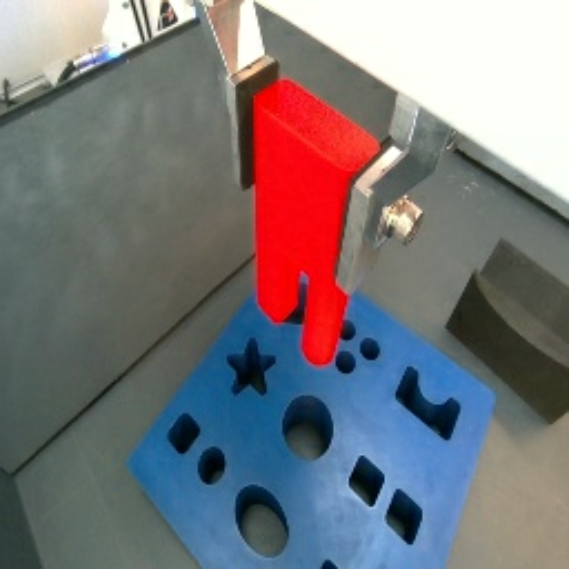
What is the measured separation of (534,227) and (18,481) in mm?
639

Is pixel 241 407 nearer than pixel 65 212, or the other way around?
pixel 241 407

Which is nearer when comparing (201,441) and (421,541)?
(421,541)

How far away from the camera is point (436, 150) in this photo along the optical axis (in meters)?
0.09

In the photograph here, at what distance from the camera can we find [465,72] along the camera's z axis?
0.07 metres

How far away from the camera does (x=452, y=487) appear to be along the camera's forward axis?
0.27 m

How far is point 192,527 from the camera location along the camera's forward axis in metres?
0.26

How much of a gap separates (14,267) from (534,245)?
595mm

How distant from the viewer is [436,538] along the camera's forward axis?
25.5cm

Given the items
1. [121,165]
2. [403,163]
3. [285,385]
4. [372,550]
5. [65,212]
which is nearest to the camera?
[403,163]

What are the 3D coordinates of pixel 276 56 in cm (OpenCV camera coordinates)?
(-0.1, -22.4, 44.8)

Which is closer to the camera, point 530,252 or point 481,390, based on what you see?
point 481,390

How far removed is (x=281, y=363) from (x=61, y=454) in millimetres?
227

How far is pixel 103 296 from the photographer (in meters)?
0.36

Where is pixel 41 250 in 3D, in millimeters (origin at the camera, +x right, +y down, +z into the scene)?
(-226, -26, 330)

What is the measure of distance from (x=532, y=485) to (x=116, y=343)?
0.42 m

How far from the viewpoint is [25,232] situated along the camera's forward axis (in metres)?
0.32

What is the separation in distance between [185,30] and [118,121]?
0.392 ft

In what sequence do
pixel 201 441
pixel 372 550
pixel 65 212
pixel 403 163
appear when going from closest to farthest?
1. pixel 403 163
2. pixel 372 550
3. pixel 201 441
4. pixel 65 212

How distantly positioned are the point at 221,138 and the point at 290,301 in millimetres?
270

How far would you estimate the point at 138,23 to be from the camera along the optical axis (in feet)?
1.58

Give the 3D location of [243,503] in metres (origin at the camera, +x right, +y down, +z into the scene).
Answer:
(-0.029, 0.139, 0.296)

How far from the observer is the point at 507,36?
62 millimetres
